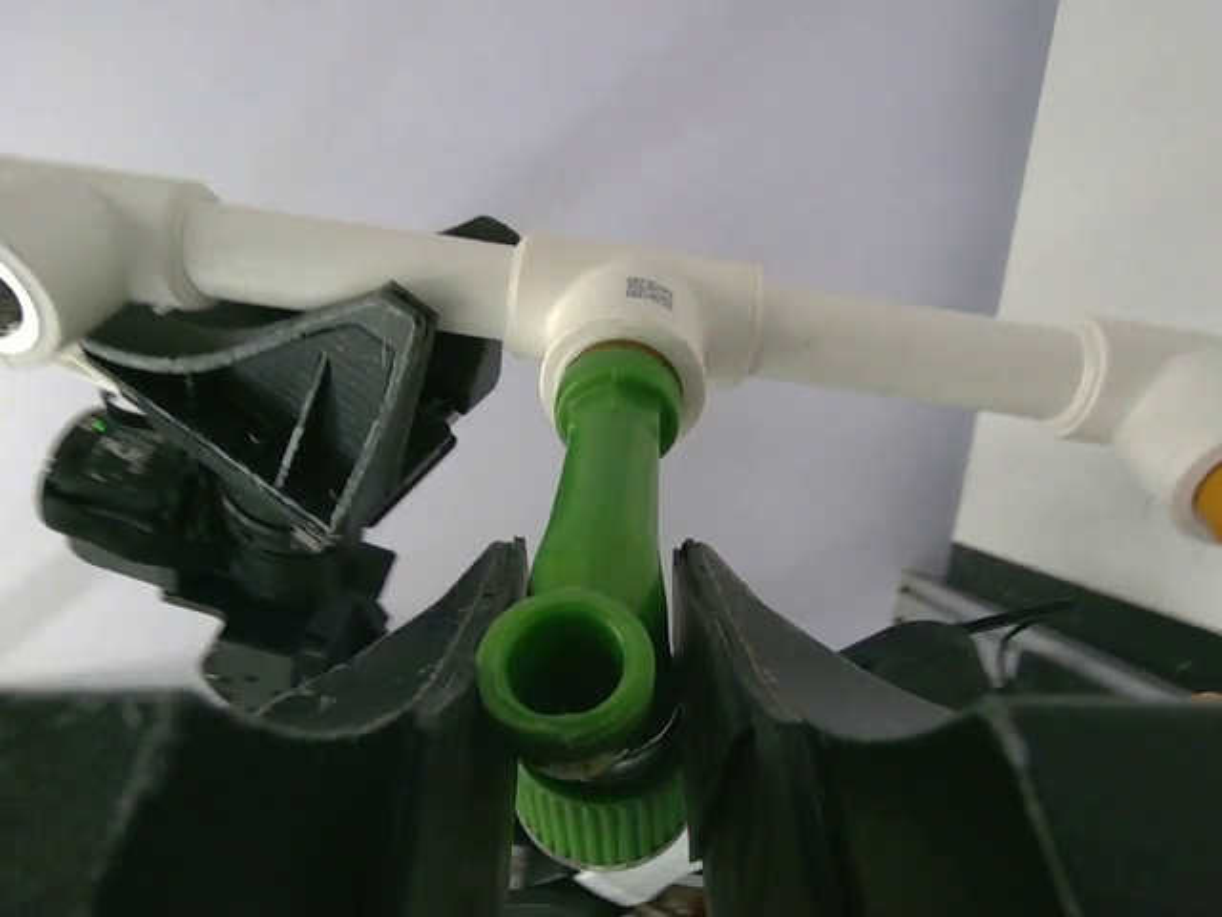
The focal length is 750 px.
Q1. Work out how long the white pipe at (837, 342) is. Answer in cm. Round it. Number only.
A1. 9

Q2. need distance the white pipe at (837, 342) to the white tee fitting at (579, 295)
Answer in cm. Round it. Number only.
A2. 7

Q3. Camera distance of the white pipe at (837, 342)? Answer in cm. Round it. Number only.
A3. 19

